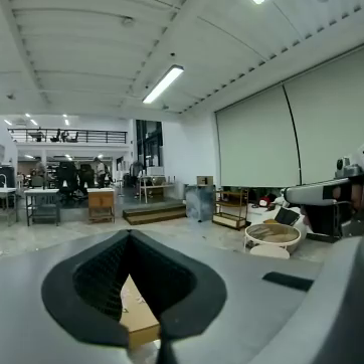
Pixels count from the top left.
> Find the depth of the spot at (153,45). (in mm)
Looks like 1593 millimeters.
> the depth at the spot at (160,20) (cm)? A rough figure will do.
Estimated at 121 centimeters.
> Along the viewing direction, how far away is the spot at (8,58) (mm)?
Somewhere near 745 millimeters.
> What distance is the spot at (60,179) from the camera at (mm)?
That's 3051 millimeters.
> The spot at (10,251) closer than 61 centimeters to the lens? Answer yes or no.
No.
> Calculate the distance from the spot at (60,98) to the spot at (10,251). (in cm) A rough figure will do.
Roughly 325 centimeters.
